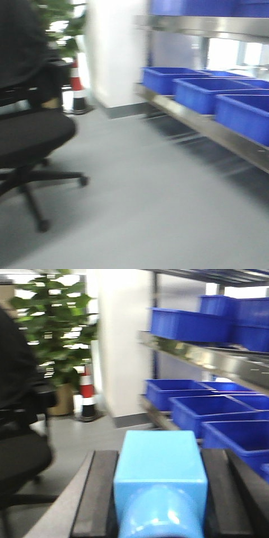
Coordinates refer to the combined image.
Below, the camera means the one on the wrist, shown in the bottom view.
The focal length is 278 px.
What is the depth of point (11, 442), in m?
1.438
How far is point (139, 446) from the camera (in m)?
0.106
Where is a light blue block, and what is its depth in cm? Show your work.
Location: (161, 473)
Edge pixels: (114, 484), (208, 484)
Size in pixels = 208 - 114 = 94 px
True size ≈ 2.9 cm
Distance = focal length * true size / size in pixels = 278 * 2.9 / 94 = 8.6 cm
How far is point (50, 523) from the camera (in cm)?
7.4
